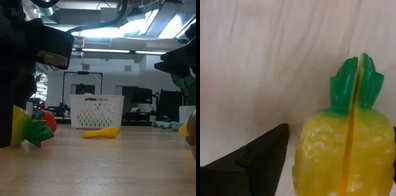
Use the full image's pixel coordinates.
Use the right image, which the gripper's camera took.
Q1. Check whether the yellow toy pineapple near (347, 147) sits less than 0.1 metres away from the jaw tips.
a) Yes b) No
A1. a

